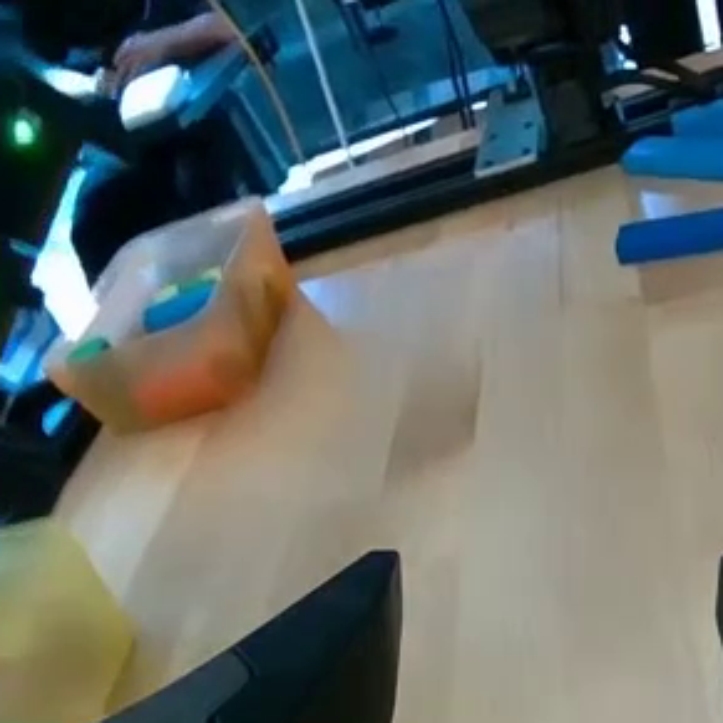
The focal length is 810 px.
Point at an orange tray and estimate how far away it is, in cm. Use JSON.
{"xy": [175, 336], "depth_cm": 49.3}
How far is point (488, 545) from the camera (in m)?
0.355
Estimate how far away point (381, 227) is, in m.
0.647
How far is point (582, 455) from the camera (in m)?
0.376
